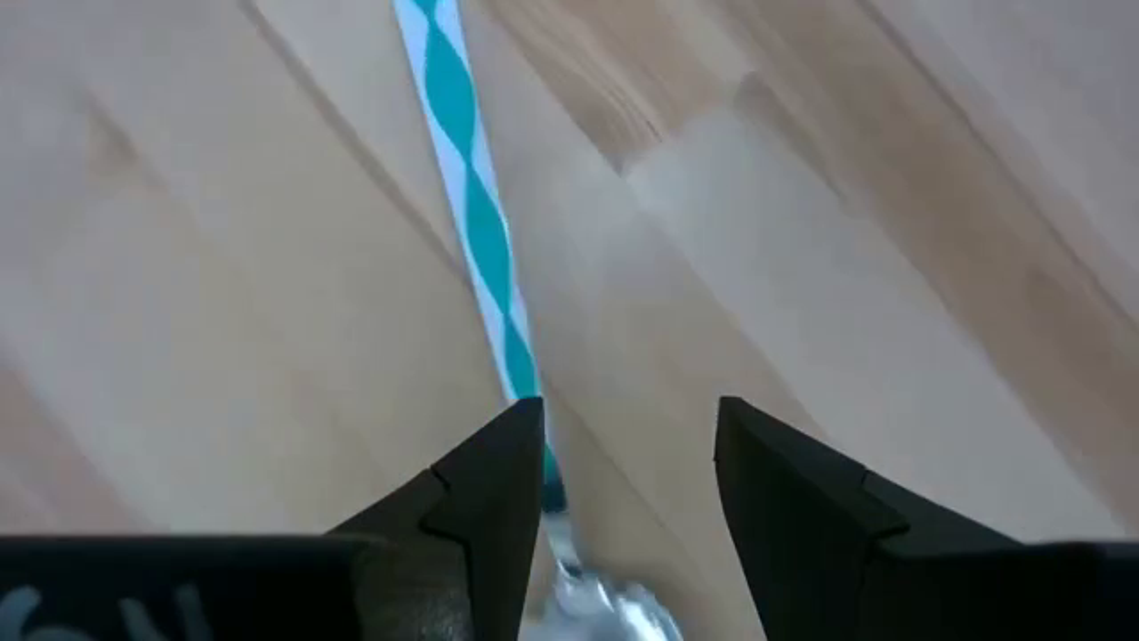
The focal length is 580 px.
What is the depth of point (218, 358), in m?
0.14
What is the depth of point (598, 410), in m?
0.14
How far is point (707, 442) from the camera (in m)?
0.14
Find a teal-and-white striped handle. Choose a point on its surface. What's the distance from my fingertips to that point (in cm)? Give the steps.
Where the fingertips would meet: pixel (636, 419), depth ~ 10.9 cm
Teal-and-white striped handle: pixel (492, 232), depth ~ 14.0 cm
Forward = object depth - fingertip depth = 14.0 - 10.9 = 3.1 cm
Right of the fingertips ~ -3.2 cm
Down from the fingertips ~ -4.0 cm
Distance = sqrt(forward**2 + right**2 + down**2) = sqrt(3.1**2 + (-3.2)**2 + (-4.0)**2) = 6.0 cm
